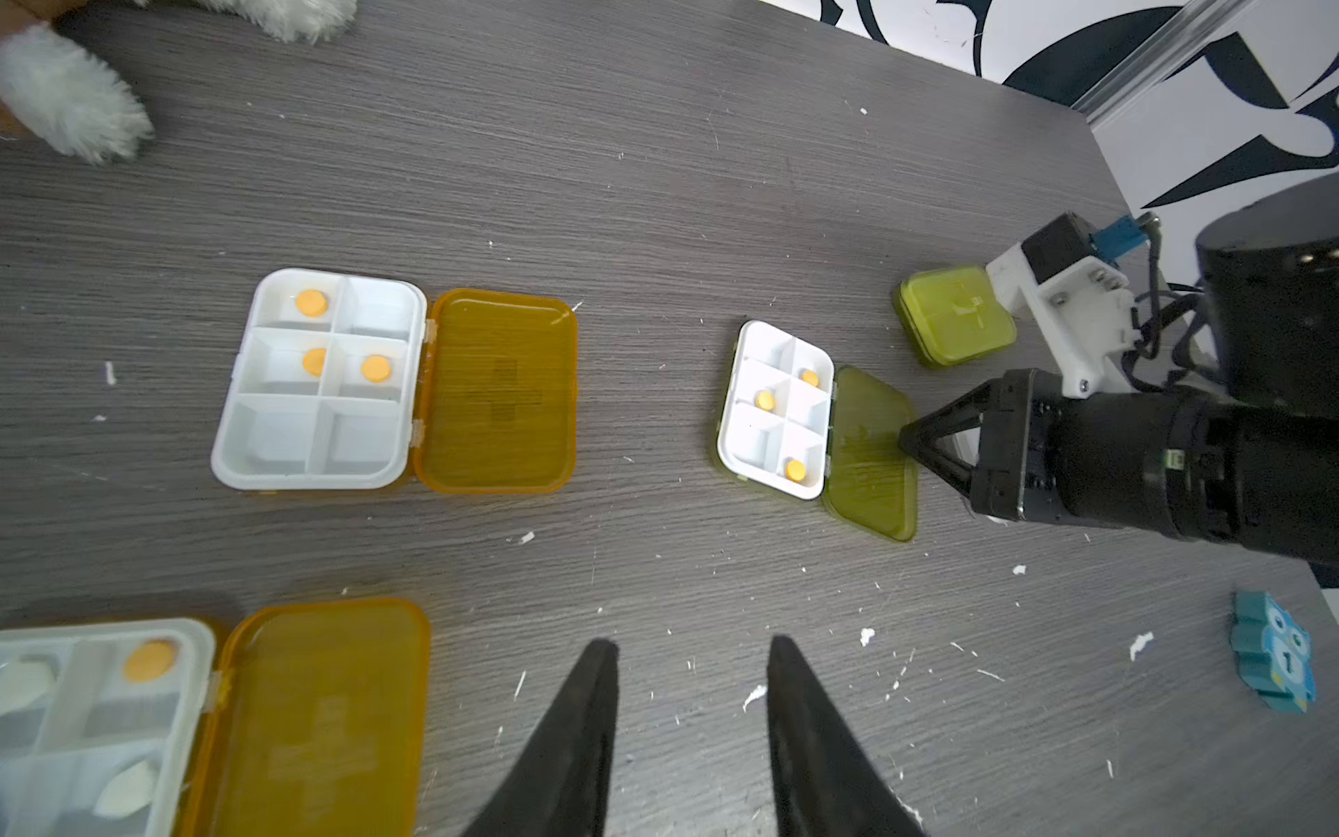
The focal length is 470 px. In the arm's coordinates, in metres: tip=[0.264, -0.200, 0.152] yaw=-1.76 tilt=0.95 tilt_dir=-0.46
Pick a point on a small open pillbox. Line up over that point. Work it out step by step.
Small open pillbox: at (779, 409)
Where the gripper would land: (574, 647)
Offset right in the image ≈ 0.106 m
Offset up in the image ≈ 0.119 m
Image right, in the arm's axes = (cos(yaw), sin(yaw)) = (cos(-1.76), sin(-1.76)) = (-0.188, -0.982)
Image up, in the arm's axes = (-sin(yaw), cos(yaw)) = (0.982, -0.188)
Move = offset right × image right + offset up × image up = 0.106 × (-0.188, -0.982) + 0.119 × (0.982, -0.188) = (0.097, -0.126) m
New position = tip + move = (0.264, -0.200) + (0.097, -0.126) = (0.361, -0.326) m
Length of the move = √(0.097² + (-0.126)²) = 0.159 m
Already lined up (within 0.02 m)? 0.159 ≥ 0.02, so no
